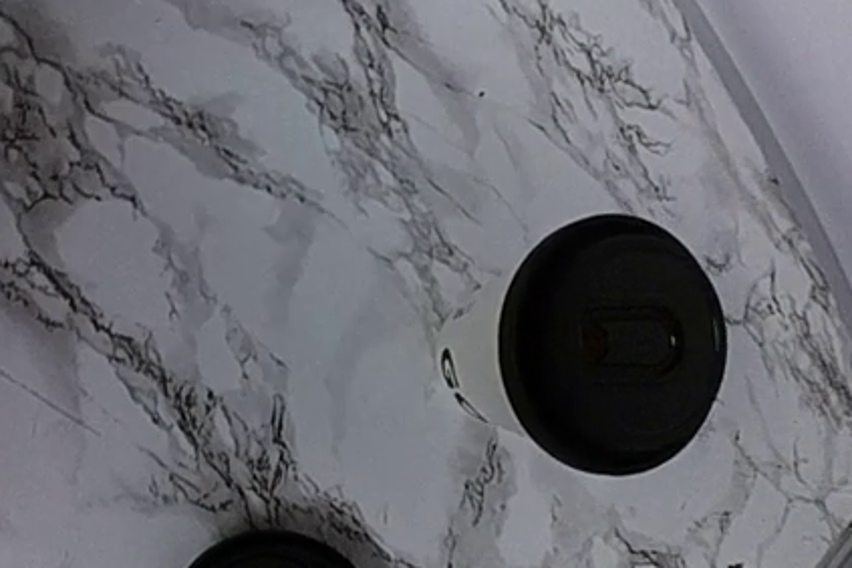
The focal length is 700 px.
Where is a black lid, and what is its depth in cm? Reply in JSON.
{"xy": [613, 339], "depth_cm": 21.4}
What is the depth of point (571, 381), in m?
0.210
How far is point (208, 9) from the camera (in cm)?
30.9
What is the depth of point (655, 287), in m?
0.220
